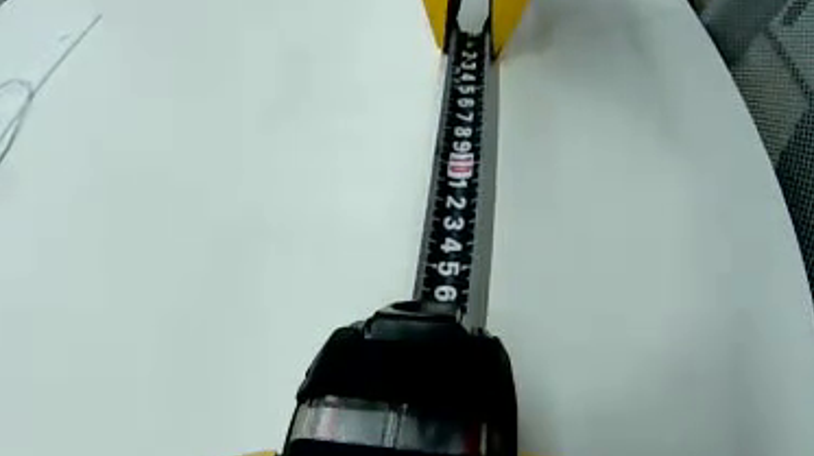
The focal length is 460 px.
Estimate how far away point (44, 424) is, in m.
0.16
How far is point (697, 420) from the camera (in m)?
0.14
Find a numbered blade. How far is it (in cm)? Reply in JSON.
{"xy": [452, 271], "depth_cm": 18.2}
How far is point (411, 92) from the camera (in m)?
0.24
